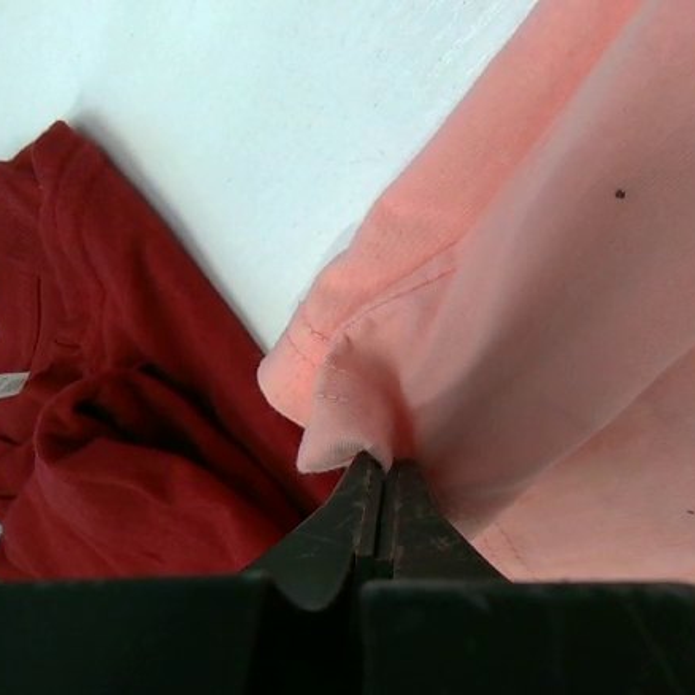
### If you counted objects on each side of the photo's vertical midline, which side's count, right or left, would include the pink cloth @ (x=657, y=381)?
Right

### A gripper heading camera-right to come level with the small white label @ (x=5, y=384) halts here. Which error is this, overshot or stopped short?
Overshot

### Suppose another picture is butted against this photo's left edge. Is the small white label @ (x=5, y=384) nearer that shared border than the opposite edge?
Yes

